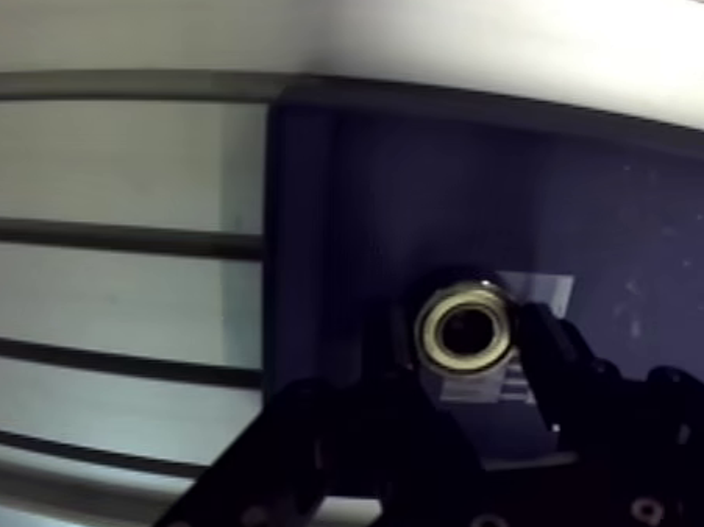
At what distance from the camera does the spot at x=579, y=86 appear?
~16.1 centimetres.
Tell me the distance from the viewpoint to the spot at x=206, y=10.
~15.4 centimetres.
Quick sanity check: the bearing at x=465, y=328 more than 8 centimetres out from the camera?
Yes.
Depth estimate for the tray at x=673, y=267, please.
~17.8 centimetres.
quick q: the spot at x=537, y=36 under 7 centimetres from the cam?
No.
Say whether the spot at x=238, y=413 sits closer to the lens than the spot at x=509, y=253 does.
No.
